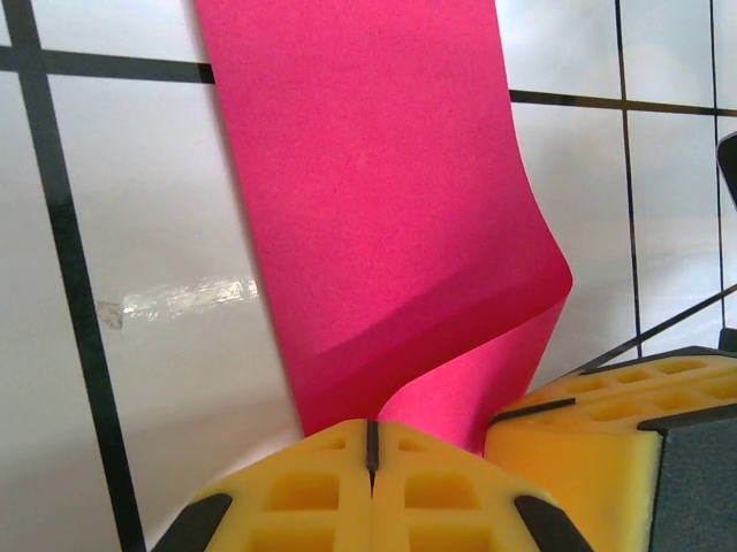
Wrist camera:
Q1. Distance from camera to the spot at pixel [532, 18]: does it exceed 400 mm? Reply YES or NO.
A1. NO

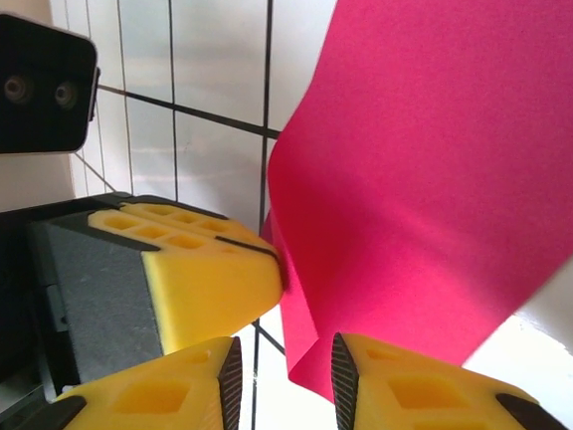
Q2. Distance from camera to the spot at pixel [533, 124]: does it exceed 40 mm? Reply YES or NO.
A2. YES

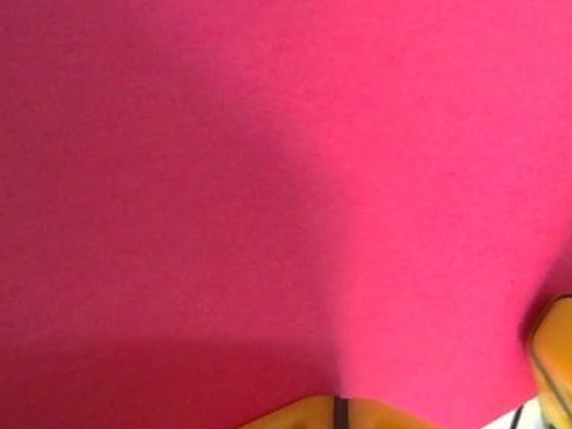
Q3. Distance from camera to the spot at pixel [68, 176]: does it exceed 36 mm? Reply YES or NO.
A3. YES

